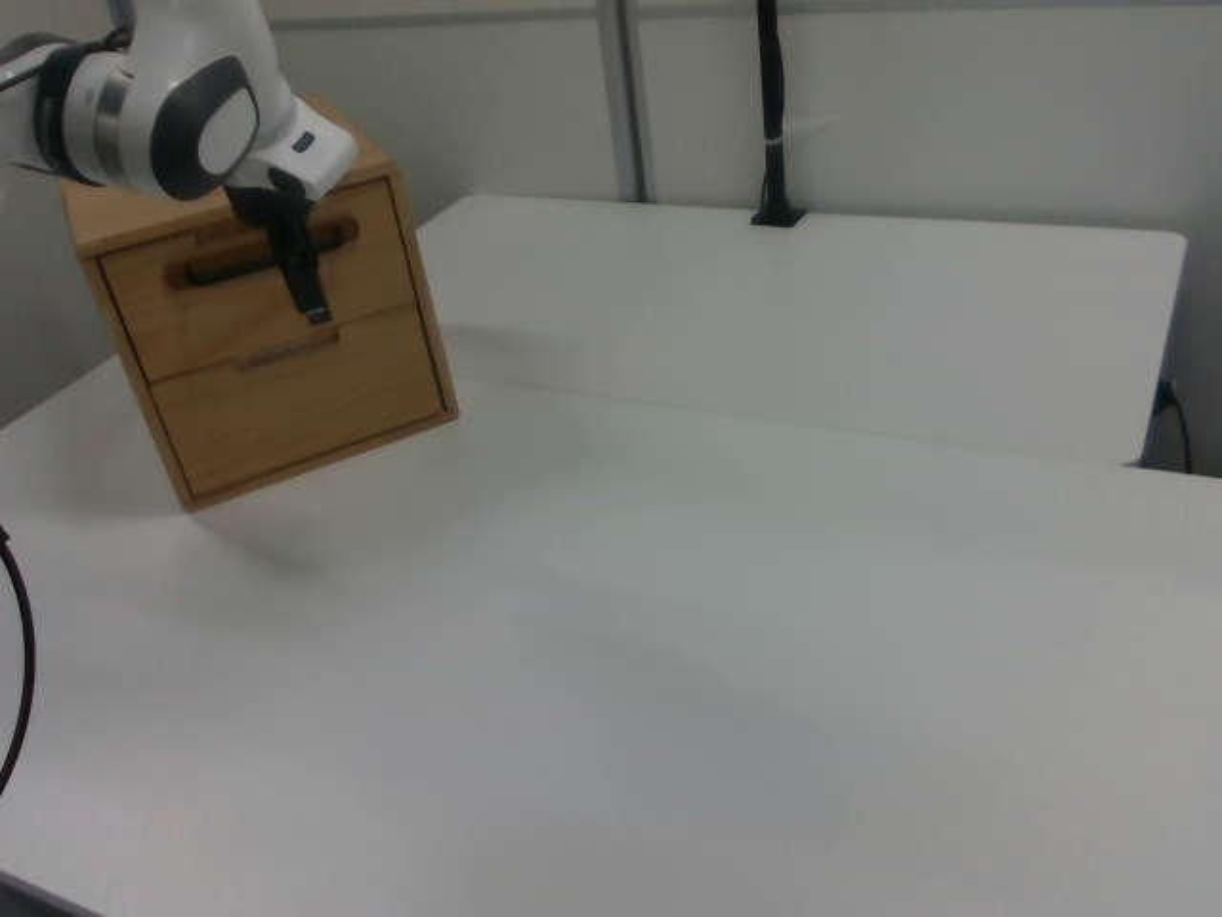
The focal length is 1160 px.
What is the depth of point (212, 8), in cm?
82.6
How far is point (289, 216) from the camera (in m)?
1.003
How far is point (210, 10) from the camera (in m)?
0.826
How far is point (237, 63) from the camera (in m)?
0.858
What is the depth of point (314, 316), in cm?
108.1
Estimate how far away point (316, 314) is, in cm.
108.0
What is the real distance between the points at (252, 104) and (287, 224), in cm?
15.4
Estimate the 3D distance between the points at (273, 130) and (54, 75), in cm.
16.3
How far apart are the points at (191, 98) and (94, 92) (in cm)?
6.7
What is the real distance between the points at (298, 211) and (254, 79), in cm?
14.3
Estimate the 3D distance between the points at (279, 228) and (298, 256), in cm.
3.0
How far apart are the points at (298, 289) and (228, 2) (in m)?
0.262
